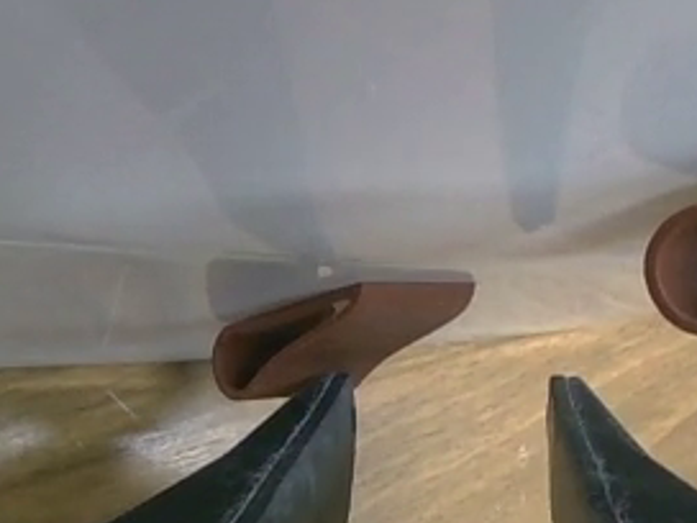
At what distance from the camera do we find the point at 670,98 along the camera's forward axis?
73 millimetres

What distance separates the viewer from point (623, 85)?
7.1 centimetres

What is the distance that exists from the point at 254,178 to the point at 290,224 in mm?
14

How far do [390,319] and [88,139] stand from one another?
0.210 feet

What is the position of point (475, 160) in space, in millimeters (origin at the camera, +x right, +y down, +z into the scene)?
(11, -9, 85)

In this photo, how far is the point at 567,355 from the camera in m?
0.243

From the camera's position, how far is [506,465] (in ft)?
0.729

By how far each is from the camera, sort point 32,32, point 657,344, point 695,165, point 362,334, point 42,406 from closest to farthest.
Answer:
point 32,32 < point 695,165 < point 362,334 < point 42,406 < point 657,344

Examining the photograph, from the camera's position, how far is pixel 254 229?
9.8 centimetres

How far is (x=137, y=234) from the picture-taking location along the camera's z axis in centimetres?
9.6

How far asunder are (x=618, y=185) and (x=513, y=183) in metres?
0.011

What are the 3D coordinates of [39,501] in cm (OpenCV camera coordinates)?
(-4.6, 3.6, 15.8)

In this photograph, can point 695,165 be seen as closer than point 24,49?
No

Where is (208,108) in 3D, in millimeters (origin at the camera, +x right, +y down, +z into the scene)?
(-9, -10, 70)

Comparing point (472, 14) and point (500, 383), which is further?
point (500, 383)

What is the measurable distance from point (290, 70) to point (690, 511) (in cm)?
5.6

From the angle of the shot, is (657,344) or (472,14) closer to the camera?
(472,14)

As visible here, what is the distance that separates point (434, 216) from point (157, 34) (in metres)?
0.046

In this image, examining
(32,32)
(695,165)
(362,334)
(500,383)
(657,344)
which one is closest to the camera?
(32,32)

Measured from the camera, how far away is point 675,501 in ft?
0.304

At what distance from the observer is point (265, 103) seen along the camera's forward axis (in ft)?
0.231

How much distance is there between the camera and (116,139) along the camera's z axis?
0.074 metres

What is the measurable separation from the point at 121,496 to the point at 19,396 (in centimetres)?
2.3
